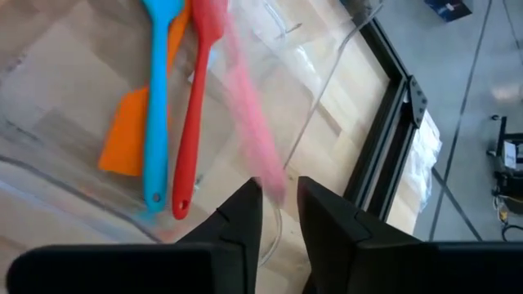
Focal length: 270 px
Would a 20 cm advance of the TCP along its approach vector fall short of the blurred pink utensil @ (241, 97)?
no
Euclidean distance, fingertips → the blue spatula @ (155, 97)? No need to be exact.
Around 12 cm to the blue spatula @ (155, 97).
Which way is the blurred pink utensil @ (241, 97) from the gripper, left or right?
Confirmed: left.
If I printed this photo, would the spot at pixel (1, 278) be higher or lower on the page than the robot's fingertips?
The spot at pixel (1, 278) is lower in the photo.
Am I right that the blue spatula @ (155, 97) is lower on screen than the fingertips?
No.
